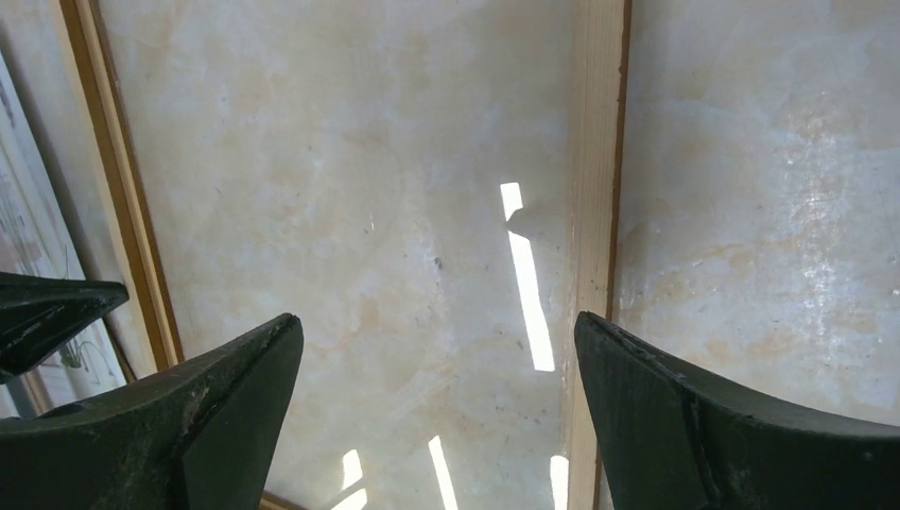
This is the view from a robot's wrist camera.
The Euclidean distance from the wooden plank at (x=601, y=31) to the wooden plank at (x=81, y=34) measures 0.326 m.
